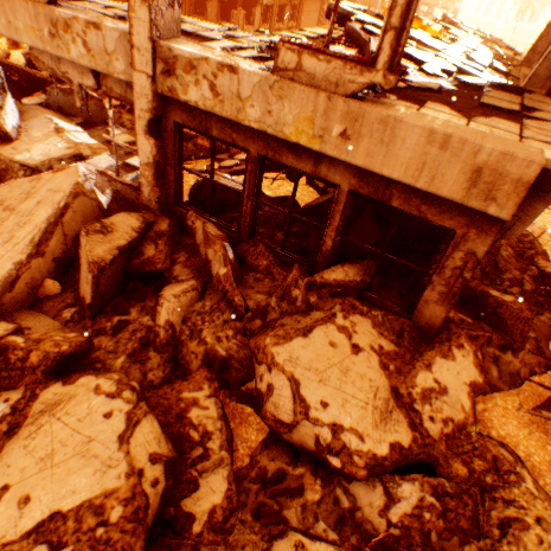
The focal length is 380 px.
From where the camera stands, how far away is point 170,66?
490 cm

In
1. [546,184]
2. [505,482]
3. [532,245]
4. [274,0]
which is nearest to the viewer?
[546,184]

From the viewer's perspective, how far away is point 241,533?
364cm

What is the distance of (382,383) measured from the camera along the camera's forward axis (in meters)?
4.62

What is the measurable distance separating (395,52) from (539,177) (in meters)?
1.94

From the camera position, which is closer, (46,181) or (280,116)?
(280,116)

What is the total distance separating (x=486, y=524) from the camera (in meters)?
3.85

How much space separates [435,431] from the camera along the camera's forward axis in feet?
14.7

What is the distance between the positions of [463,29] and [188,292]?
14.8 meters

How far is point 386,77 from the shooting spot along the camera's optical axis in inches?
149

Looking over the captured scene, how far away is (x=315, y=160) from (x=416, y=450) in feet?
11.6

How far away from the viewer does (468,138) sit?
368 cm

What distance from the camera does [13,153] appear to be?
779cm

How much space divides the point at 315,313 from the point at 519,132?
3.22 metres

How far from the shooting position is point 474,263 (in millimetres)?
4486

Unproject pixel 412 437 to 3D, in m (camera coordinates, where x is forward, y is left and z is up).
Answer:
(4.35, -1.52, -1.76)

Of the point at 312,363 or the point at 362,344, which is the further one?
the point at 362,344

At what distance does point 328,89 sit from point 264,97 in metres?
0.82

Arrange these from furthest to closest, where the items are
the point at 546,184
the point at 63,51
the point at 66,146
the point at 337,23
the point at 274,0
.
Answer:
1. the point at 274,0
2. the point at 337,23
3. the point at 66,146
4. the point at 63,51
5. the point at 546,184

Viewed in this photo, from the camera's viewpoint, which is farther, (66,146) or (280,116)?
(66,146)

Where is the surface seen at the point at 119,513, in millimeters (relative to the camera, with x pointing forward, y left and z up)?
(2822, 1088, -1641)

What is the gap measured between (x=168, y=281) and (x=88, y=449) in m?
3.06

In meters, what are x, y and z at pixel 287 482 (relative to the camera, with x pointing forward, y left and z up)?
(4.10, -0.12, -2.10)
